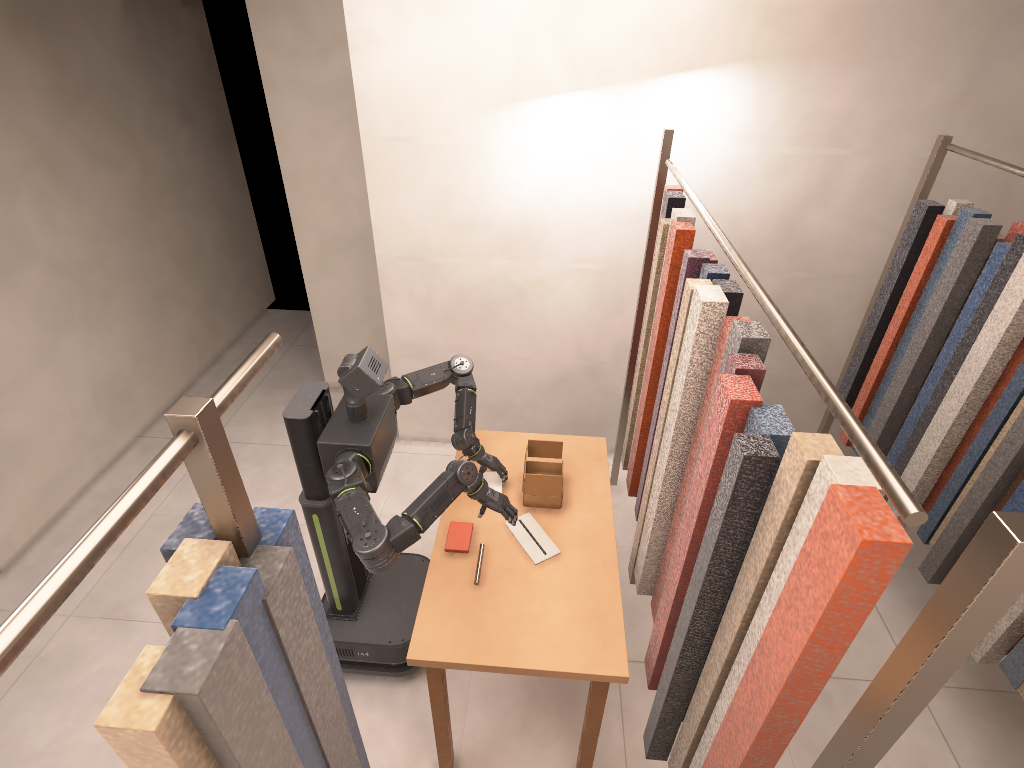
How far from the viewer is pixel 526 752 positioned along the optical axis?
2.020 m

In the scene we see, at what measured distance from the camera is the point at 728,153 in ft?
7.919

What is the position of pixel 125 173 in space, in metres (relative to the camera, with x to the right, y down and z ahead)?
(-2.267, -1.235, 3.255)

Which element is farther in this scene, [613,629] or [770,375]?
[770,375]

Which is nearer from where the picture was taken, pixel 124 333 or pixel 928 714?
pixel 928 714

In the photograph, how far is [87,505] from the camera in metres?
2.989

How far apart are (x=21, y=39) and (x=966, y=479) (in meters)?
4.301

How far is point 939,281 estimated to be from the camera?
6.282ft

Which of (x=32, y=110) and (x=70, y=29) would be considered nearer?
(x=32, y=110)

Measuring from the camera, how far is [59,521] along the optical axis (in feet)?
9.495

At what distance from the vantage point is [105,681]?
7.261 feet

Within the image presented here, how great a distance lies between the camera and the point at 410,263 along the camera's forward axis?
110.75 inches

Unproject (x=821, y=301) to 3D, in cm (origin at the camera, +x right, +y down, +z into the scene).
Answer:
(153.7, -41.0, 275.6)

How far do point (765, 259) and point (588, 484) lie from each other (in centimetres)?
147.1

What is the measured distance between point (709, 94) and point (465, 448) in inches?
69.39

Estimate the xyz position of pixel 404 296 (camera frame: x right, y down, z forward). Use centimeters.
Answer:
(-56.5, -46.0, 291.9)

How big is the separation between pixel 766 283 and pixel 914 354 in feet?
2.725

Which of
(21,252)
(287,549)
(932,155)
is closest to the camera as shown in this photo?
(287,549)

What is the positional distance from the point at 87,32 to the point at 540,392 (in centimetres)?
309.1

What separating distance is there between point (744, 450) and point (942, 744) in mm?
2053

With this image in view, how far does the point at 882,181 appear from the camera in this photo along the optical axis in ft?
7.967

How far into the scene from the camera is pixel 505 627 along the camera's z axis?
1.583 m

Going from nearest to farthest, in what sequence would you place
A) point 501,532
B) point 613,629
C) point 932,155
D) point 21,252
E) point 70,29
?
point 613,629, point 501,532, point 932,155, point 21,252, point 70,29
